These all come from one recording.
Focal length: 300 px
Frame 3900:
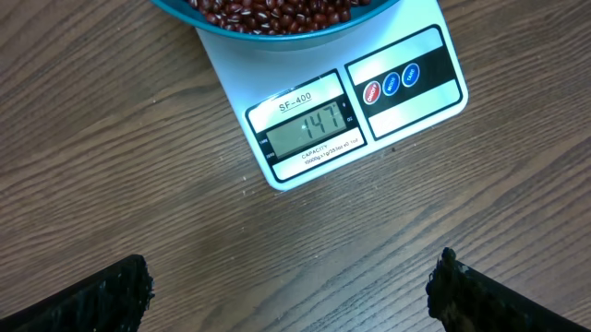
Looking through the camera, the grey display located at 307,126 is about 20.5cm away.
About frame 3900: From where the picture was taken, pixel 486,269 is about 22.8cm away.
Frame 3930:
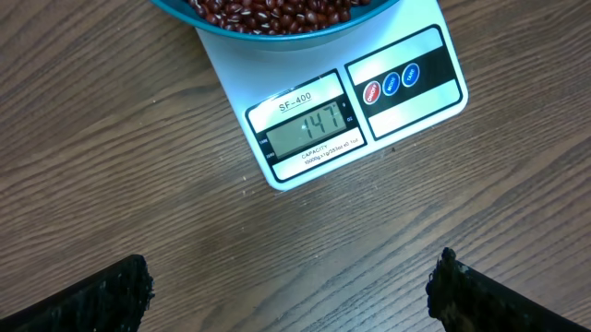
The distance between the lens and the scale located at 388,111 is 20.6cm.
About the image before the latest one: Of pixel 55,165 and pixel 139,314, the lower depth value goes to pixel 139,314.
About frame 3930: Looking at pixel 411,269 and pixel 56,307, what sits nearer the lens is pixel 56,307.
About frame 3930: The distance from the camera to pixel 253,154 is 22.3cm.
